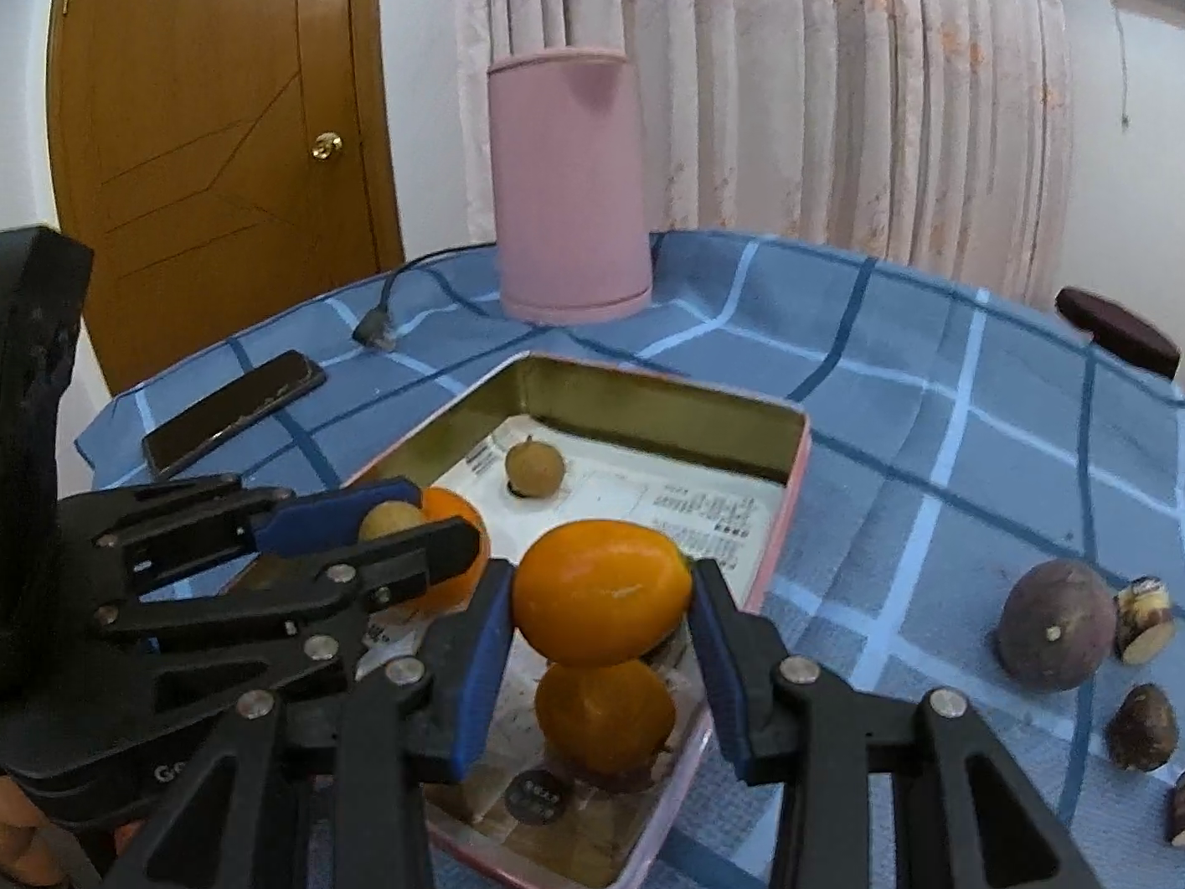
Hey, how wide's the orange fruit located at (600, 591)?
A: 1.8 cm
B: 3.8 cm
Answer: B
